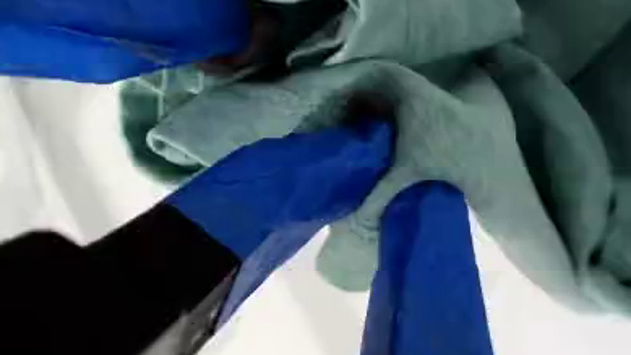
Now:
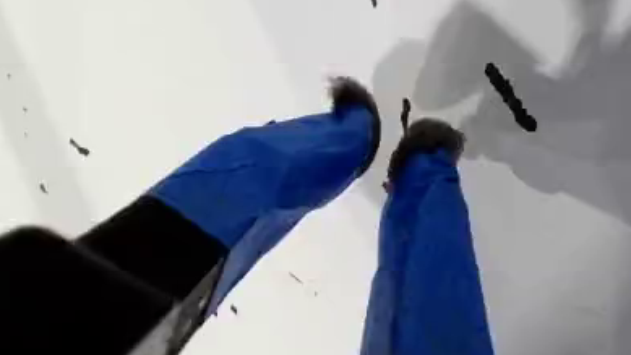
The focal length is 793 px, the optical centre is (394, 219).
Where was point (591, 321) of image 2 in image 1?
out of view
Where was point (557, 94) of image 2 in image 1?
out of view
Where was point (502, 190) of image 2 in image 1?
out of view
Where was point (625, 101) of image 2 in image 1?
out of view
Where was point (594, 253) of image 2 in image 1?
out of view
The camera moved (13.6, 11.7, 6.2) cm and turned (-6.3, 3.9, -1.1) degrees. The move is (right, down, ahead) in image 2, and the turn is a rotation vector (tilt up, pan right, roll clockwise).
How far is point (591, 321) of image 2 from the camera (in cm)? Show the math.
In image 1: out of view, so can't triangulate
Depth by eye ≈ 16.4 cm
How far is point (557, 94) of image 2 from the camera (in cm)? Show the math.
In image 1: out of view, so can't triangulate
Depth by eye ≈ 15.4 cm
